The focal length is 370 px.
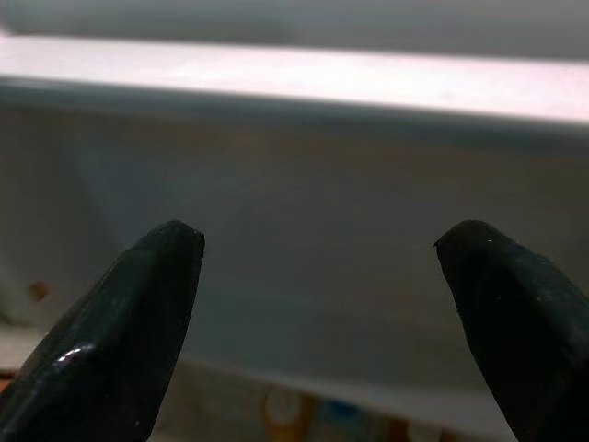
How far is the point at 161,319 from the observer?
0.07 metres

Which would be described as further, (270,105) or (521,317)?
(270,105)

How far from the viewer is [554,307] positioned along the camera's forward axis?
0.200ft

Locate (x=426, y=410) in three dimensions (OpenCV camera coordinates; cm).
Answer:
(7.8, 11.5, 22.0)

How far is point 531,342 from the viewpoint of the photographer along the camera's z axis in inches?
2.54

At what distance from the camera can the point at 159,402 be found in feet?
0.24

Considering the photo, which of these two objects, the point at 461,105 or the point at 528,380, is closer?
the point at 528,380

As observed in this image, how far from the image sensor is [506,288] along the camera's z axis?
0.233 feet

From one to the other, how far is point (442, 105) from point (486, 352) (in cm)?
7.8

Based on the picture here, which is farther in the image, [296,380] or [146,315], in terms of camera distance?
[296,380]

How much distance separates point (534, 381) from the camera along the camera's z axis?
0.214 ft

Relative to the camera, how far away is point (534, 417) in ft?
0.21

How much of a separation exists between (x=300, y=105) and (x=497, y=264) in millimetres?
82

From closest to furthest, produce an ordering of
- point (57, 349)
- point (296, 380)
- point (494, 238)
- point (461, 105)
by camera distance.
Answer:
1. point (57, 349)
2. point (494, 238)
3. point (461, 105)
4. point (296, 380)

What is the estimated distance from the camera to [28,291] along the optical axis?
0.26 metres

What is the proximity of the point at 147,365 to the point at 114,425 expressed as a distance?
0.01 metres

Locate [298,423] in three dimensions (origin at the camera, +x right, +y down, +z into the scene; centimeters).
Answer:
(0.4, 22.4, 40.3)

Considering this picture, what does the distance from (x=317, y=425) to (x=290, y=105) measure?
0.37 meters

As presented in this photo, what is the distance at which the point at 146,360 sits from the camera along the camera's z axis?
0.07 meters

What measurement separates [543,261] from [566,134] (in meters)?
0.06

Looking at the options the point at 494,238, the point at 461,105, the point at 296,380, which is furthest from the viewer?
the point at 296,380

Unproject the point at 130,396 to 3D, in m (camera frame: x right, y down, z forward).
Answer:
(-0.028, 0.030, 0.063)

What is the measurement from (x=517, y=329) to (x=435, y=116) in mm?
74
